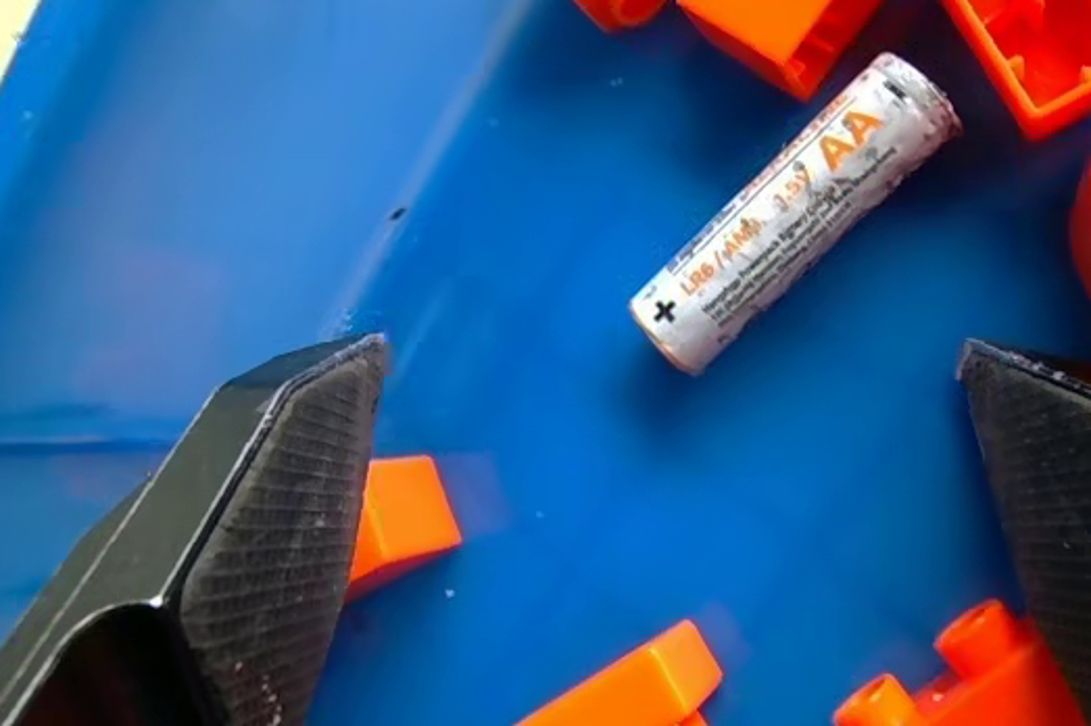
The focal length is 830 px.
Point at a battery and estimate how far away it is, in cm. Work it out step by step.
Pixel: (893, 119)
Endpoints: (653, 340), (930, 83)
Apparent size = sqrt((930 - 653)^2 + (340 - 83)^2) = 378 px
Real size: about 4.5 cm
Distance from the camera = focal length * real size / apparent size = 830 * 4.5 / 378 = 9.9 cm
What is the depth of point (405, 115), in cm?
12.8
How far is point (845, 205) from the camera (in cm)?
10.0
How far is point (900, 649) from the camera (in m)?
0.099
